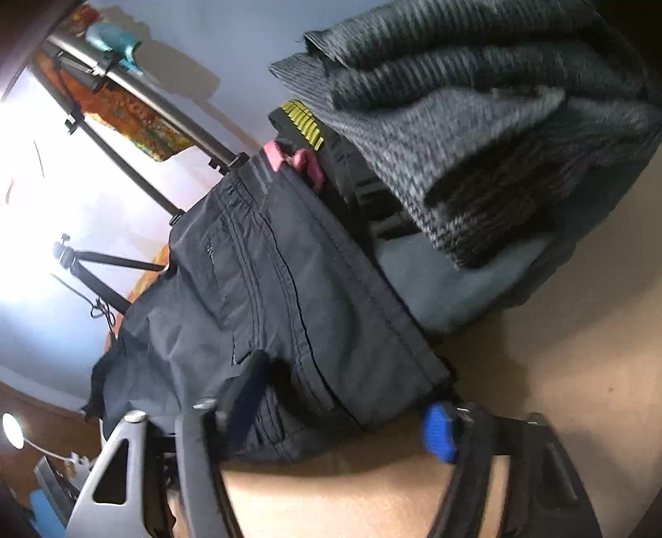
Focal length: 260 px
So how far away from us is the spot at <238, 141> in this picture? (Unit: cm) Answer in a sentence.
The distance from the camera to the spot at <238, 141> is 31.1 cm.
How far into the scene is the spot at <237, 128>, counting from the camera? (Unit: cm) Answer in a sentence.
From where the picture was taken, the spot at <237, 128> is about 29.5 cm away.
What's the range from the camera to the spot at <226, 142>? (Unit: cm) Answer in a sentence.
The depth of the spot at <226, 142> is 30.5 cm.
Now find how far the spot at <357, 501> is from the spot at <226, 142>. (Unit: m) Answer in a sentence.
The straight-line distance between the spot at <226, 142> and the spot at <357, 501> is 0.426 m.
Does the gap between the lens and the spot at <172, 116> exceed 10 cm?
Yes.
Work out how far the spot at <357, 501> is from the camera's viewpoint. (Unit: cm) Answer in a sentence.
The depth of the spot at <357, 501> is 11.7 cm.
